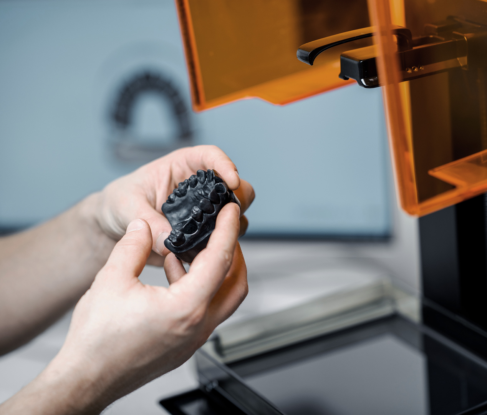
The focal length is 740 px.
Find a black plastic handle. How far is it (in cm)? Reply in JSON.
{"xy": [350, 36], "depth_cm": 51.4}
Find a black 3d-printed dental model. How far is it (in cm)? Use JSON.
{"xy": [195, 213], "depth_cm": 50.3}
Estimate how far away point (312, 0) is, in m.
0.59
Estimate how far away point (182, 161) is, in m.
0.62
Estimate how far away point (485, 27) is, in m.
0.48
